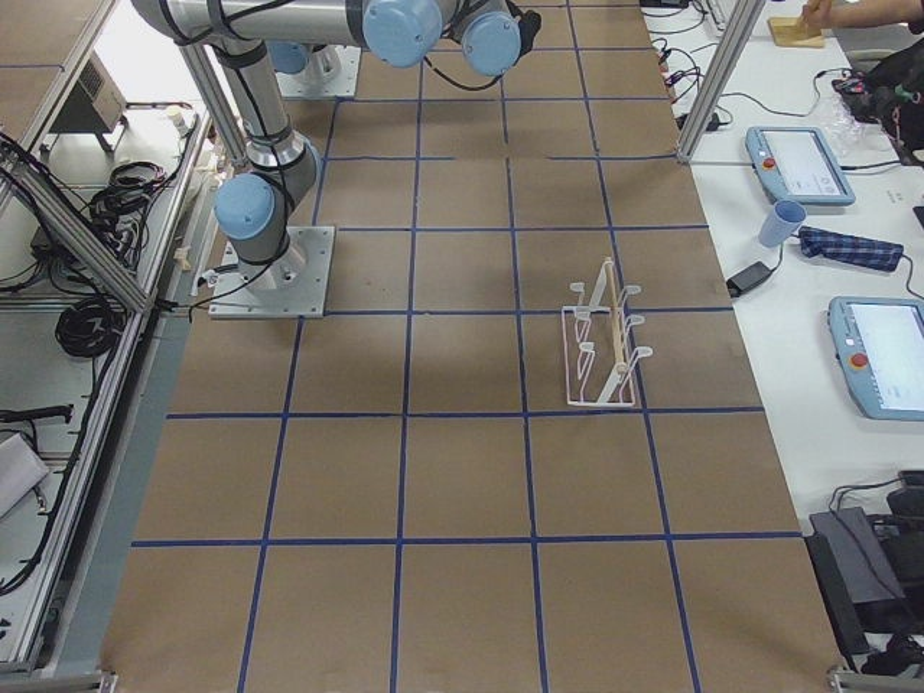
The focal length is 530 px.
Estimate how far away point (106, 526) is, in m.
1.73
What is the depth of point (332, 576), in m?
0.92
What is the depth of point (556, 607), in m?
0.89
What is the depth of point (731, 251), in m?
1.35
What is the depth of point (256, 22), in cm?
64.0
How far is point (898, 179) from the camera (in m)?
1.48
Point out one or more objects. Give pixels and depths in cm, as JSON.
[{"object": "aluminium frame post", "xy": [713, 88], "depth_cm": 121.8}, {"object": "blue plaid folded umbrella", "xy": [885, 256], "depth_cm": 130.4}, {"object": "white wire cup rack", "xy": [601, 357], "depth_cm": 111.8}, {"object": "black power adapter", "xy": [755, 273], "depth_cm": 129.9}, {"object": "blue cup on desk", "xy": [786, 215], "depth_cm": 130.8}]
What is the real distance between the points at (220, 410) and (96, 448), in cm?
97.7
